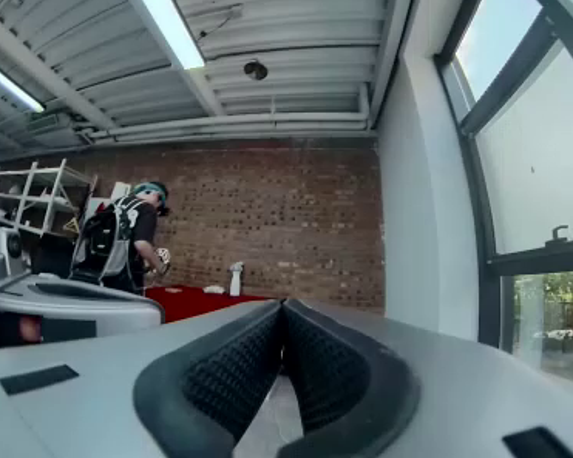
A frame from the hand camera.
Operator: depth of the spot at x=124, y=329
Robot: 0.13 m.
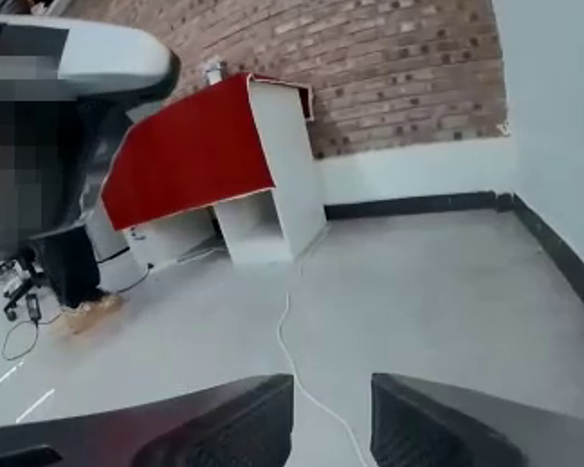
Operator: depth of the spot at x=155, y=327
Robot: 0.89 m.
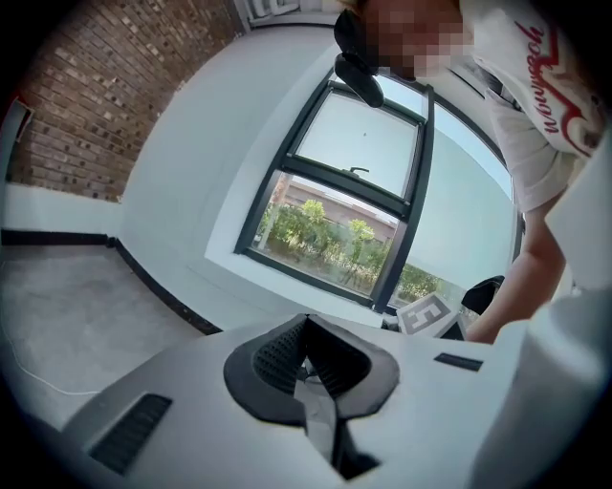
Operator: depth of the spot at x=280, y=248
Robot: 0.89 m.
